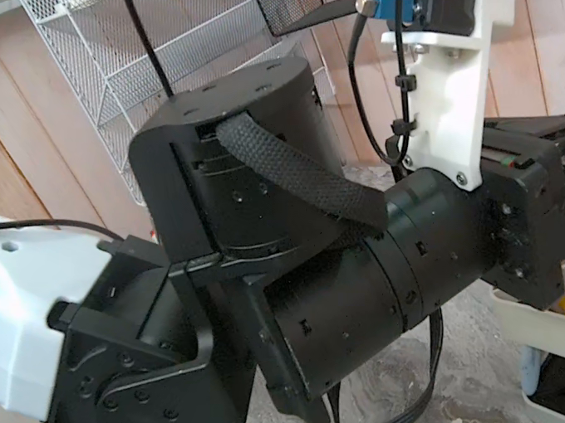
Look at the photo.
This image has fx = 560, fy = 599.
Let me know the depth of the point at (313, 17). [millimeters] Just the number.
791
Which has the larger distance to the camera, the point at (74, 371) or the point at (241, 204)?
point at (74, 371)
depth of the point at (417, 233)
[millimeters] Just the number.
234
Estimate how far the point at (417, 233) lies from the point at (334, 321) in the physical scene. [millimeters] Just the number.
51
What is the true 3D distance from the point at (388, 328) to the point at (241, 204)? [millimeters] Just the number.
82
Camera distance of the point at (334, 321)? [millimeters] Just the number.
221
